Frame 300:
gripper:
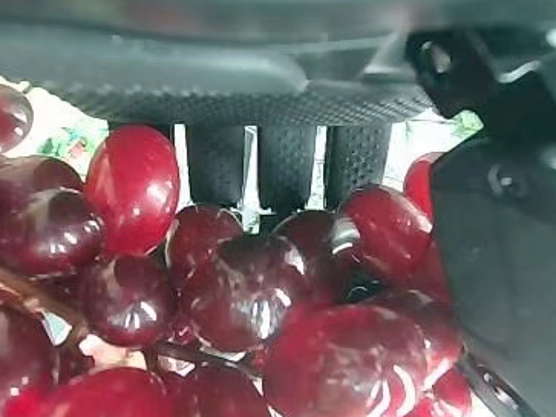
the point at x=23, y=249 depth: 8.1 centimeters
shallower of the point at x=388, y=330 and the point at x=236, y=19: the point at x=236, y=19
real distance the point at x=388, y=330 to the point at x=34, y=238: 6.5 centimeters
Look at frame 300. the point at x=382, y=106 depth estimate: 8.2 centimeters
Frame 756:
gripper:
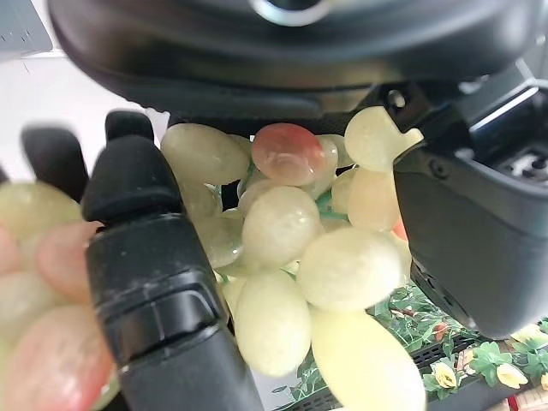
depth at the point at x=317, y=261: 7.5 centimeters
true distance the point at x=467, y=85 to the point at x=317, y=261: 5.3 centimeters
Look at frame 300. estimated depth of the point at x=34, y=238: 8.1 centimeters
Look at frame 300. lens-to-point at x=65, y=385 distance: 7.9 centimeters
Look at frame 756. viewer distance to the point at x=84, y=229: 6.5 centimeters
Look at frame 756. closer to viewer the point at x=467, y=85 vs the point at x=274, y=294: the point at x=467, y=85
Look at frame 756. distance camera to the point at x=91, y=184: 6.4 centimeters
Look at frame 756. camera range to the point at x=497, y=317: 6.6 centimeters
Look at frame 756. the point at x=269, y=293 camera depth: 7.5 centimeters
